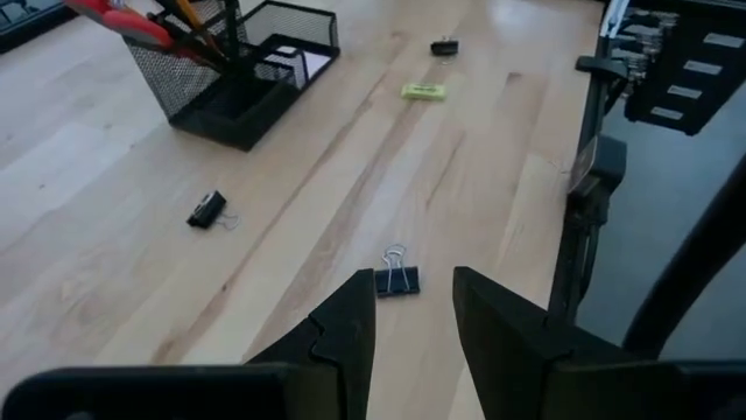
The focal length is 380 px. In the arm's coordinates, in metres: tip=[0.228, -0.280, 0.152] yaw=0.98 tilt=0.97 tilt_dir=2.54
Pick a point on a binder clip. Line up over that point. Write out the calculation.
Binder clip: at (398, 279)
Where the gripper would land: (388, 391)
Offset right in the picture: about 0.009 m
Offset up in the picture: about 0.078 m
Picture right, in the arm's axes = (cos(yaw), sin(yaw)) = (cos(0.98), sin(0.98)) = (0.557, 0.830)
Picture up, in the arm's axes = (-sin(yaw), cos(yaw)) = (-0.830, 0.557)
Move = offset right * picture right + offset up * picture up = 0.009 * (0.557, 0.830) + 0.078 * (-0.830, 0.557) = (-0.060, 0.051) m
New position = tip + move = (0.228, -0.280) + (-0.060, 0.051) = (0.168, -0.229) m
Length of the move = sqrt((-0.060)^2 + 0.051^2) = 0.079 m
Lined up before moving (within 0.02 m)? 0.079 >= 0.02, so no
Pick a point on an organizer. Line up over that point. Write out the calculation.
Organizer: at (226, 104)
Where the gripper would land: (388, 391)
Offset right in the picture: about -0.172 m
Offset up in the picture: about 0.290 m
Picture right, in the arm's axes = (cos(yaw), sin(yaw)) = (cos(0.98), sin(0.98)) = (0.557, 0.830)
Picture up, in the arm's axes = (-sin(yaw), cos(yaw)) = (-0.830, 0.557)
Move = offset right * picture right + offset up * picture up = -0.172 * (0.557, 0.830) + 0.290 * (-0.830, 0.557) = (-0.337, 0.019) m
New position = tip + move = (0.228, -0.280) + (-0.337, 0.019) = (-0.109, -0.261) m
Length of the move = sqrt((-0.337)^2 + 0.019^2) = 0.338 m
Lined up before moving (within 0.02 m)? 0.338 >= 0.02, so no
